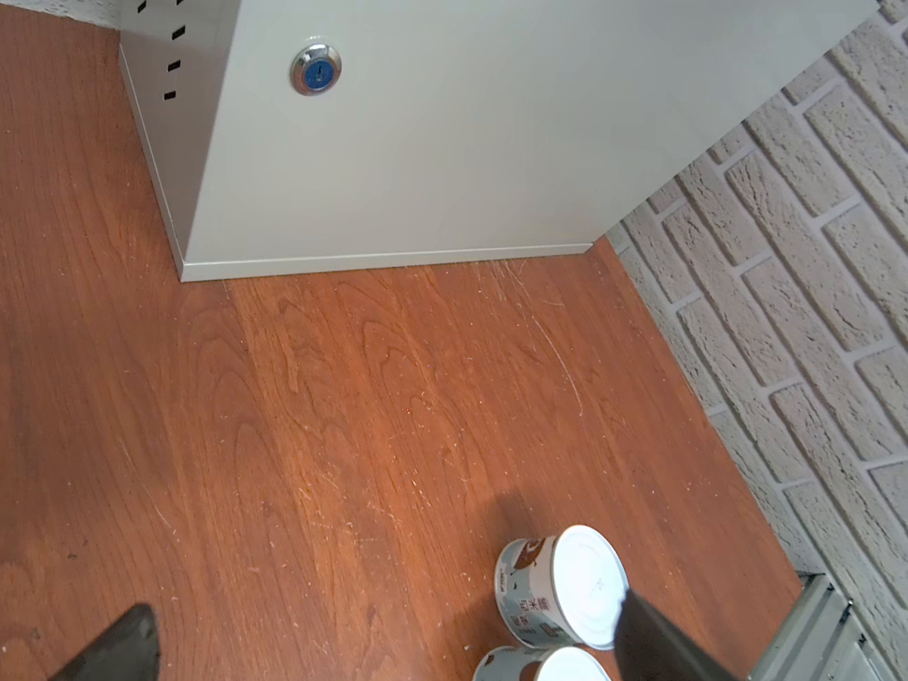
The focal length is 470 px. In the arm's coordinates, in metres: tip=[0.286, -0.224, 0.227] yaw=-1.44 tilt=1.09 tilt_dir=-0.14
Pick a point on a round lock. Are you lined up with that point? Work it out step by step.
Round lock: at (315, 67)
Where the gripper would land if it went straight down: (206, 655)
Error right in the picture ≈ -0.023 m (as if seen from straight overhead; perspective puts the point's pixel right of the landing spot)
Error up in the picture ≈ 0.227 m
Picture right, in the arm's axes = (cos(yaw), sin(yaw)) = (cos(-1.44), sin(-1.44)) = (0.130, -0.991)
Picture up, in the arm's axes = (-sin(yaw), cos(yaw)) = (0.991, 0.130)
Move = error right * picture right + error up * picture up = -0.023 * (0.130, -0.991) + 0.227 * (0.991, 0.130) = (0.222, 0.052) m
Target = tip + move = (0.286, -0.224) + (0.222, 0.052) = (0.508, -0.172) m
Length of the move = sqrt(0.222^2 + 0.052^2) = 0.228 m
Lined up (within 0.02 m)? 0.228 >= 0.02, so no
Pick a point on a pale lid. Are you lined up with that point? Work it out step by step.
Pale lid: at (587, 568)
Where the gripper would land if it went straight down: (206, 655)
Error right in the picture ≈ 0.244 m
Error up in the picture ≈ 0.050 m
Picture right, in the arm's axes = (cos(yaw), sin(yaw)) = (cos(-1.44), sin(-1.44)) = (0.130, -0.991)
Picture up, in the arm's axes = (-sin(yaw), cos(yaw)) = (0.991, 0.130)
Move = error right * picture right + error up * picture up = 0.244 * (0.130, -0.991) + 0.050 * (0.991, 0.130) = (0.081, -0.235) m
Target = tip + move = (0.286, -0.224) + (0.081, -0.235) = (0.367, -0.459) m
Length of the move = sqrt(0.081^2 + (-0.235)^2) = 0.249 m
Lined up (within 0.02 m)? 0.249 >= 0.02, so no
